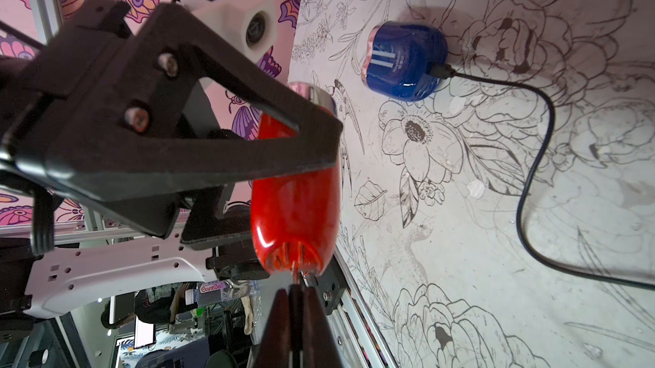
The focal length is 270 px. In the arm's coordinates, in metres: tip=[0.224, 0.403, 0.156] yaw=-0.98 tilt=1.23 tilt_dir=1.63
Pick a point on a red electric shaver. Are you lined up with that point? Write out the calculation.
Red electric shaver: at (295, 215)
Going straight down, the gripper lands at: (538, 253)
Gap right in the picture: about 0.007 m (as if seen from straight overhead; perspective puts the point's pixel left of the landing spot)
Gap up in the picture: about 0.032 m
Picture right, in the arm's axes = (cos(yaw), sin(yaw)) = (cos(-0.98), sin(-0.98)) = (0.557, -0.830)
Picture up, in the arm's axes = (-sin(yaw), cos(yaw)) = (0.830, 0.557)
Move = gap right * picture right + gap up * picture up = 0.007 * (0.557, -0.830) + 0.032 * (0.830, 0.557) = (0.030, 0.012) m
Target = tip + move = (0.224, 0.403) + (0.030, 0.012) = (0.254, 0.415) m
Length of the move = sqrt(0.030^2 + 0.012^2) = 0.032 m
Lined up (within 0.02 m)? 0.032 >= 0.02, so no
